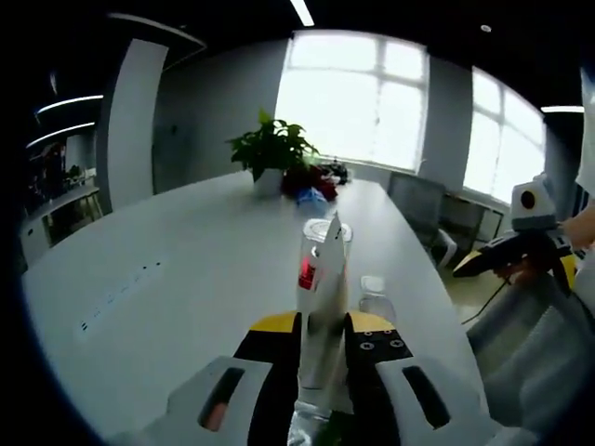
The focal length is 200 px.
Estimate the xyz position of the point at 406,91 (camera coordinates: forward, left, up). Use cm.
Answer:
(163.2, -100.0, 153.3)

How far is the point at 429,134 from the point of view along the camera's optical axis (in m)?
1.73

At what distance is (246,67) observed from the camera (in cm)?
171.3

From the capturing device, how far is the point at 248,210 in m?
0.65

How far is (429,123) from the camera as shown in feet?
5.51

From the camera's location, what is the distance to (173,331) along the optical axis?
0.19 metres

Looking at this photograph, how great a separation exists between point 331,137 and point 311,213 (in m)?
1.63

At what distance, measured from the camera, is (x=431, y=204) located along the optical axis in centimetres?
124.1

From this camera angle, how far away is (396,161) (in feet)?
6.53

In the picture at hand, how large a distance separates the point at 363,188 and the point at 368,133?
3.285 ft

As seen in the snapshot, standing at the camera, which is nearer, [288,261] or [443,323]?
[443,323]

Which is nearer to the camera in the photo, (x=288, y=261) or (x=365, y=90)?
(x=288, y=261)

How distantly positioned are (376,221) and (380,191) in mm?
673

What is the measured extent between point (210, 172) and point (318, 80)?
1781 mm

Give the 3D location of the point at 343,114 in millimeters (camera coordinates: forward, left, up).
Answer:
(1882, -289, 1247)

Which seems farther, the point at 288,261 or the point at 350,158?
the point at 350,158

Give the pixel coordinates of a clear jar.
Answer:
(376, 295)

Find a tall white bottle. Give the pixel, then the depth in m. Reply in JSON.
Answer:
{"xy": [320, 307], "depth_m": 0.109}

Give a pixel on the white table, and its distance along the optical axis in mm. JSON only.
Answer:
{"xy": [186, 269], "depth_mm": 311}

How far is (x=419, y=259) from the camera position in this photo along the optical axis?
1.491 feet
